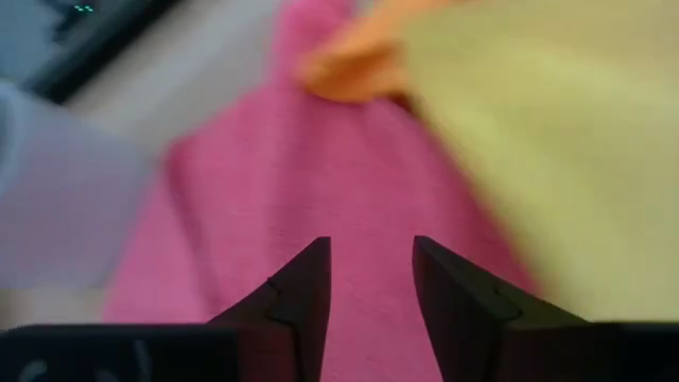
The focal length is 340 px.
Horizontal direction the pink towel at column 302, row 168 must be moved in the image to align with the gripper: right.
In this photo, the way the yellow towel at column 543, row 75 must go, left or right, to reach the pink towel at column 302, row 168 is left.
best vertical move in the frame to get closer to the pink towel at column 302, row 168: up
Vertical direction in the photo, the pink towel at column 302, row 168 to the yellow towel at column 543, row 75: up.
